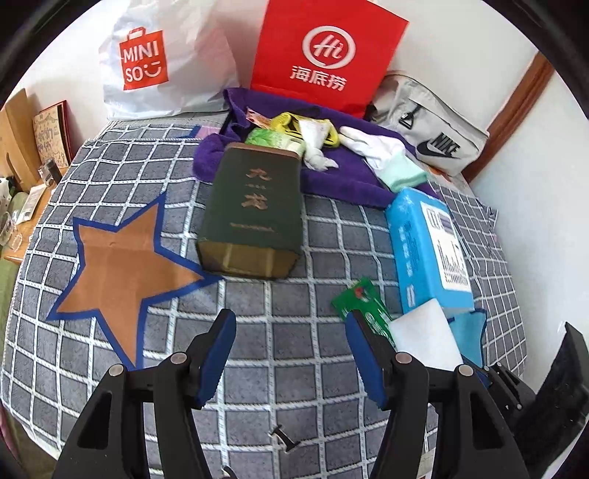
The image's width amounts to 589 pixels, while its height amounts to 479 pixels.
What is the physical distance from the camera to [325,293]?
0.22 m

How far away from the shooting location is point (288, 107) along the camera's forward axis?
0.34m

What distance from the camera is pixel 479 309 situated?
0.26 meters

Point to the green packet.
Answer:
(362, 304)

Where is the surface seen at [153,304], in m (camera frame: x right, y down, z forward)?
(-0.122, 0.042, 0.171)

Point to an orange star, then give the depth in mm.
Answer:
[121, 272], 173 mm

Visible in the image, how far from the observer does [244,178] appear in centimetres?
18.3

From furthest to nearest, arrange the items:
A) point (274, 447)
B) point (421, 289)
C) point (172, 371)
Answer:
point (421, 289) → point (274, 447) → point (172, 371)

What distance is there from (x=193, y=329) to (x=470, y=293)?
0.30 metres

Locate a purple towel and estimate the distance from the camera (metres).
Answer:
(331,177), 0.252 metres

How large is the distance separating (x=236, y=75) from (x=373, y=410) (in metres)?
0.52

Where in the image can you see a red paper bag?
[324,51]

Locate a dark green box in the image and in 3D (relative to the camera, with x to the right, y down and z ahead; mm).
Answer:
[254, 210], at (-28, -35, 169)

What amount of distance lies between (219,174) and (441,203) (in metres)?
0.28

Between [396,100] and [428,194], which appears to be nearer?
[428,194]

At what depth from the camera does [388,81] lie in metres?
0.33

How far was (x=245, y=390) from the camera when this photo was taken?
159mm

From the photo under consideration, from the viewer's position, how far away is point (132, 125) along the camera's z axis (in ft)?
0.86

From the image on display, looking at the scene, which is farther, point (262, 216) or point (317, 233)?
point (317, 233)

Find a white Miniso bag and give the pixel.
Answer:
(154,62)

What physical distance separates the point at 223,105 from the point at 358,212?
28.4 cm

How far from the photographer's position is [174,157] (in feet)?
0.82

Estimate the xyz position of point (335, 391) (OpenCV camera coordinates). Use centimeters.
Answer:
(4.0, 12.2, 17.6)
